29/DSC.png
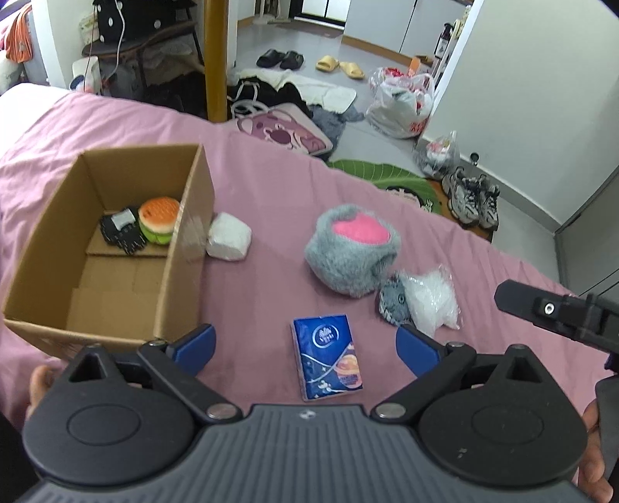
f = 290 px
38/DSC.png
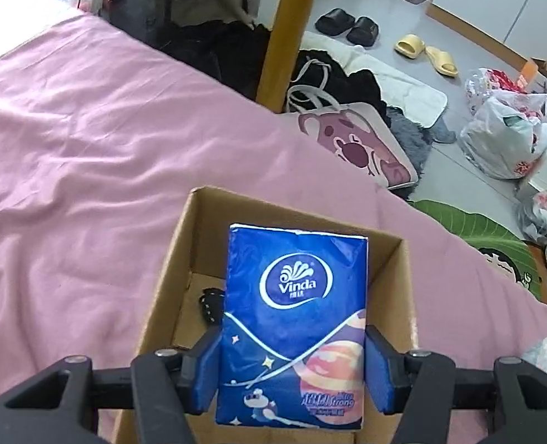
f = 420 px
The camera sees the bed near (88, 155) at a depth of thirty-seven centimetres.
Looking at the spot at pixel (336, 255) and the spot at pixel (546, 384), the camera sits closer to the spot at pixel (546, 384).
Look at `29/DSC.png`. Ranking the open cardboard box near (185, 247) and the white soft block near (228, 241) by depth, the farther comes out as the white soft block.
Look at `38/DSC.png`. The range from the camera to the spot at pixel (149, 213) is thirty-five centimetres.
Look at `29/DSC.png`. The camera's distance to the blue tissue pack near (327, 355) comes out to twenty-three centimetres.
